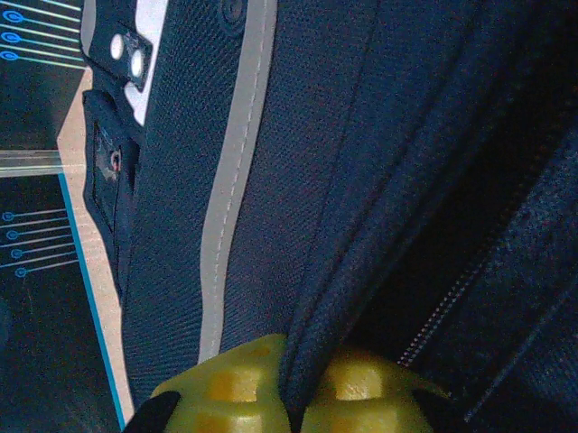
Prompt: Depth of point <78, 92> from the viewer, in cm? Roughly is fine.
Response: Estimated at 53 centimeters.

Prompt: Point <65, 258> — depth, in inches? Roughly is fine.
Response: About 28 inches.

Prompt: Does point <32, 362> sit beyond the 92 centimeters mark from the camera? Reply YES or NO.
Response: NO

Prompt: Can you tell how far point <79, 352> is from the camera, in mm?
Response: Approximately 690 millimeters.

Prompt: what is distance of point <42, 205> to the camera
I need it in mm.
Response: I'd estimate 706 millimeters.

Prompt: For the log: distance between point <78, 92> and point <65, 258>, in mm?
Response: ~352 millimeters

